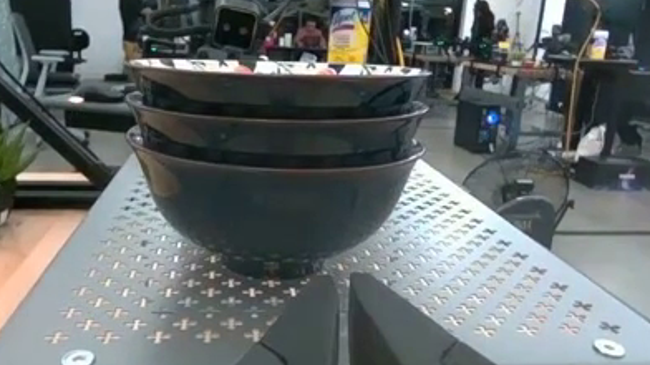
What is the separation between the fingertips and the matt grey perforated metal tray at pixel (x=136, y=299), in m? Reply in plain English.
The gap between the jaw tips and the matt grey perforated metal tray at pixel (x=136, y=299) is about 0.113 m.
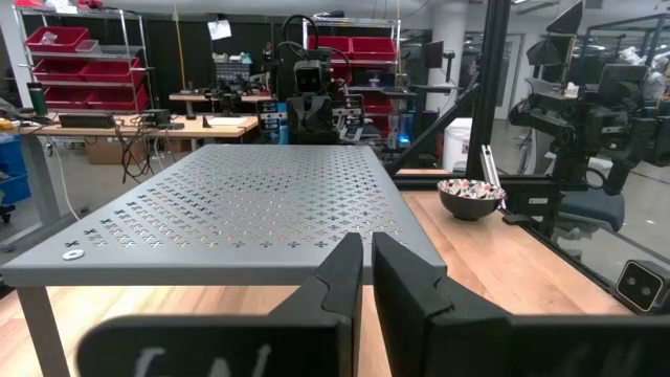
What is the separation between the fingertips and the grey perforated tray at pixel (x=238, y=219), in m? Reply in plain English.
The gap between the jaw tips and the grey perforated tray at pixel (x=238, y=219) is about 0.145 m.
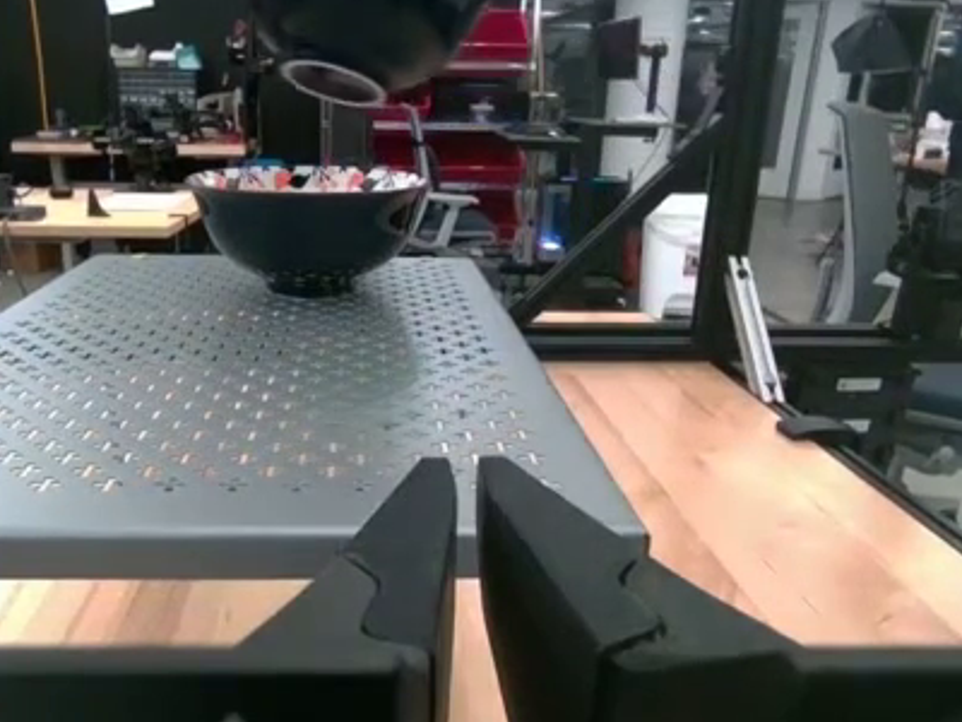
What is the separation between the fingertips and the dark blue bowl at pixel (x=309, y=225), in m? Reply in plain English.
The gap between the jaw tips and the dark blue bowl at pixel (x=309, y=225) is about 0.254 m.
